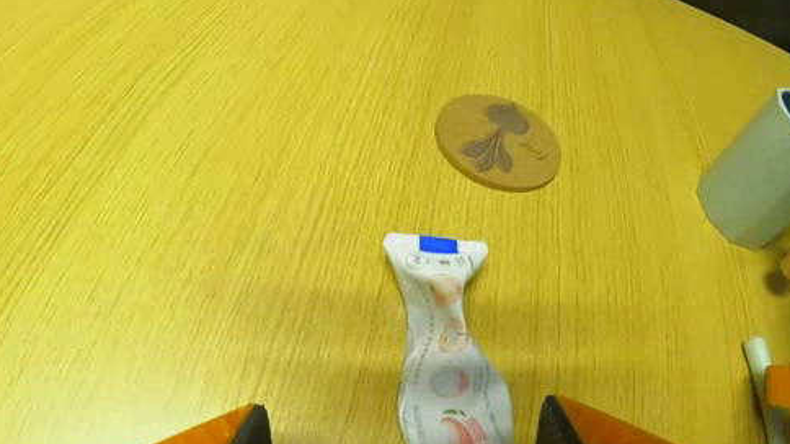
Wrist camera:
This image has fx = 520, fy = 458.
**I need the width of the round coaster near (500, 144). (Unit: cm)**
Just about 7.7cm.

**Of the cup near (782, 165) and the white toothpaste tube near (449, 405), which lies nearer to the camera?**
The white toothpaste tube, by the look of it.

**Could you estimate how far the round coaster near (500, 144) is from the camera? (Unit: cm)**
It's about 29.9cm away.

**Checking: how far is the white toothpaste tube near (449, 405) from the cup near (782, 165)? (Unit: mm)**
235mm

